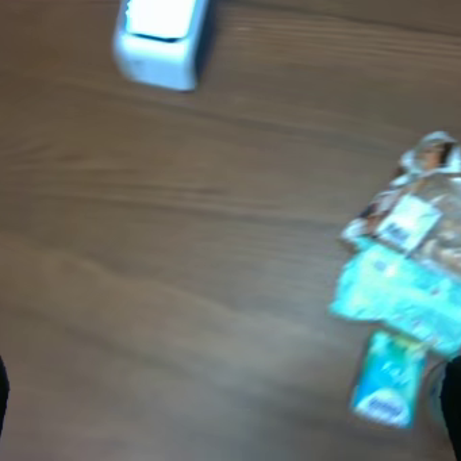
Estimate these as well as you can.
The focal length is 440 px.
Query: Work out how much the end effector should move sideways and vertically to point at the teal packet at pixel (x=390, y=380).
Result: right by 139 millimetres, down by 228 millimetres
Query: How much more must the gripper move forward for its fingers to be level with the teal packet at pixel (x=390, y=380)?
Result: 226 millimetres
